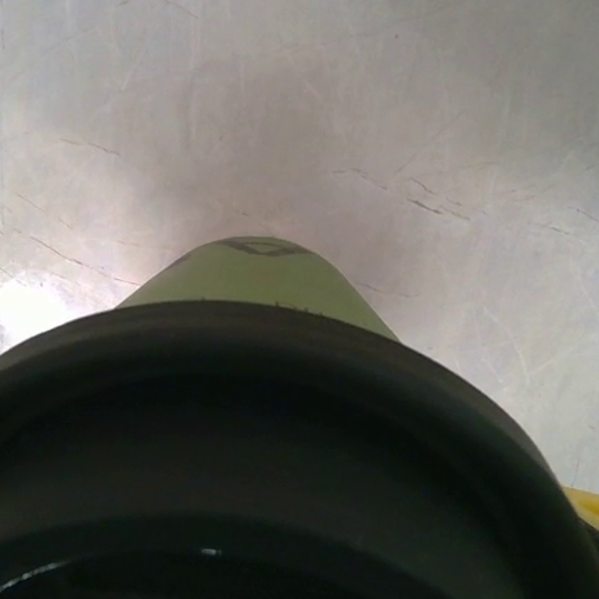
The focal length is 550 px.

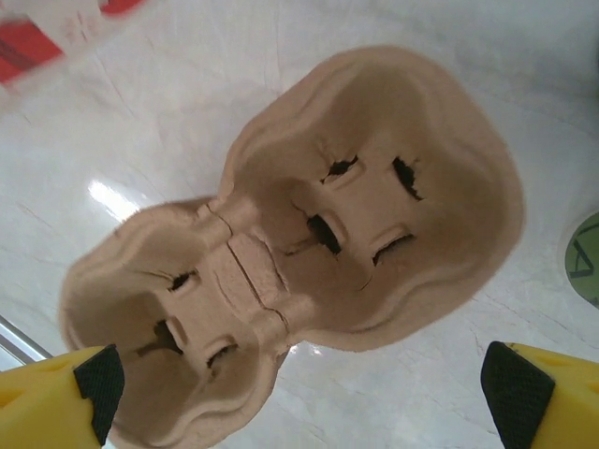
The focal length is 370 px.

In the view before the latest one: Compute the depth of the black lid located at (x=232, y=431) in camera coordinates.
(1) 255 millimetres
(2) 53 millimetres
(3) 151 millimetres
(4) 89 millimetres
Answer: 2
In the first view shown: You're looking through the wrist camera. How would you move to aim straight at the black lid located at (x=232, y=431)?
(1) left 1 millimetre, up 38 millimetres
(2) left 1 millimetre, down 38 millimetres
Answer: 1
